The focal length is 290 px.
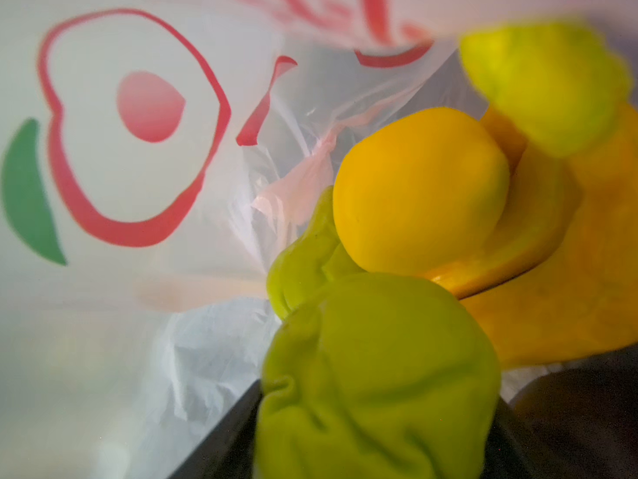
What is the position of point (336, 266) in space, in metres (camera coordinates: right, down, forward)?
(0.010, 0.012, 0.147)

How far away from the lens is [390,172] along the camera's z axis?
0.107 m

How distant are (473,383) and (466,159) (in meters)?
0.067

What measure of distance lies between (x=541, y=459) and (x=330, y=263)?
10.5 cm

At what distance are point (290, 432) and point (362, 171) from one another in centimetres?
8.4

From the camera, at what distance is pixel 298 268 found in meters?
0.159

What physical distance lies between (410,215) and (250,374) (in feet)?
0.587

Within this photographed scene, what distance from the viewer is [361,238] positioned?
0.121 m

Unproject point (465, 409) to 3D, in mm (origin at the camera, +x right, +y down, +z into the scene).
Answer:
(36, 38, 68)

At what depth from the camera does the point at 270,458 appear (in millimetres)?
72

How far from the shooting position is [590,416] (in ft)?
0.291

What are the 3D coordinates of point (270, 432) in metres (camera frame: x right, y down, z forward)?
(-0.011, 0.043, 0.074)

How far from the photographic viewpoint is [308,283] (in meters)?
0.154

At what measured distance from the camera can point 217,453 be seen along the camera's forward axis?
7.0 cm

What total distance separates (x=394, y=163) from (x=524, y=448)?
86mm

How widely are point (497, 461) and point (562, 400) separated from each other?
0.053 metres

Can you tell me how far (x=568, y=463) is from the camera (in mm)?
87

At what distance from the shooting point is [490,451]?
0.073m
